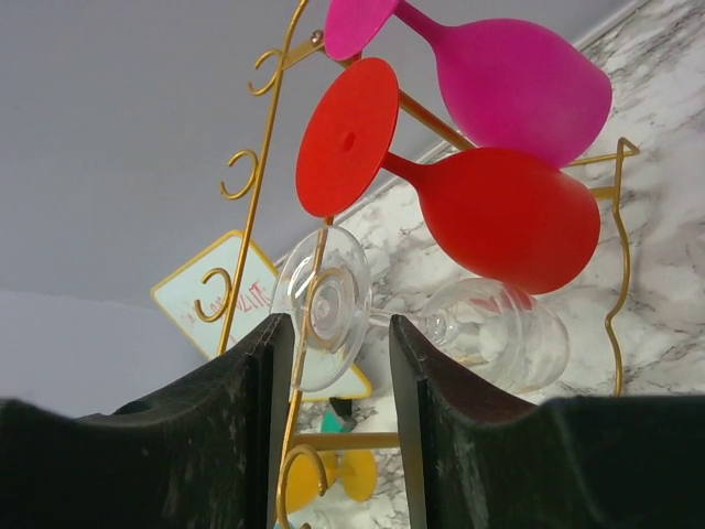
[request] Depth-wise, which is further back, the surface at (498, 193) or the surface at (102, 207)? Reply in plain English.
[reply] Of the surface at (498, 193) and the surface at (102, 207), the more remote from the camera is the surface at (102, 207).
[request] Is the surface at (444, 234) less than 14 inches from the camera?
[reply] Yes
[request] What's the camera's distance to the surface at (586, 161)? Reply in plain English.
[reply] The distance between the lens and the surface at (586, 161) is 17.9 inches.
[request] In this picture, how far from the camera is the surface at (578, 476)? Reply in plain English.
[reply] The surface at (578, 476) has a depth from the camera of 1.2 inches.
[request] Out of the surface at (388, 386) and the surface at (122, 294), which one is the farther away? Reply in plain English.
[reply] Comparing the surface at (388, 386) with the surface at (122, 294), the object at greater depth is the surface at (122, 294).
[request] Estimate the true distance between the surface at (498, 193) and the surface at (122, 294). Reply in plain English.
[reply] The vector from the surface at (498, 193) to the surface at (122, 294) has a length of 37.5 inches.
